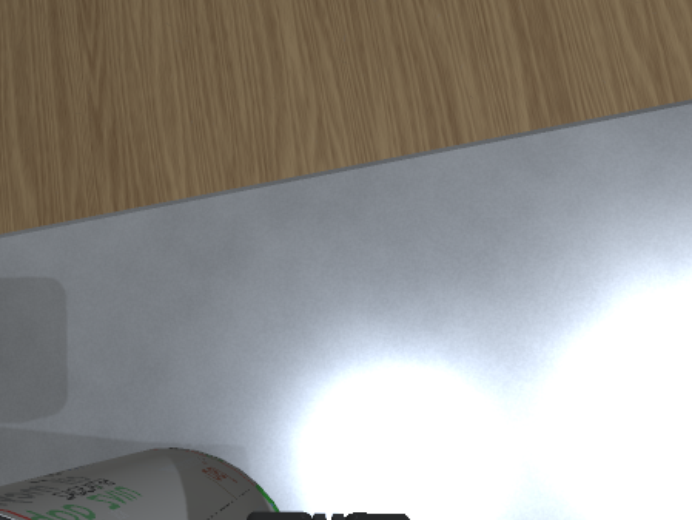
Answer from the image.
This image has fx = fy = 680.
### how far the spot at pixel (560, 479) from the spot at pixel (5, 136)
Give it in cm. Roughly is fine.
103

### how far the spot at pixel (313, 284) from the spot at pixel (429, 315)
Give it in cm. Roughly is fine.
3

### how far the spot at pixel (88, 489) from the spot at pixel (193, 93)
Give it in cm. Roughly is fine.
94

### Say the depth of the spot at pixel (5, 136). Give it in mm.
998

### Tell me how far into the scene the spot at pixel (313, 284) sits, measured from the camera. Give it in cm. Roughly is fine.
20

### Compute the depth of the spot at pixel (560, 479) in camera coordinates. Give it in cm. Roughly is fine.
18

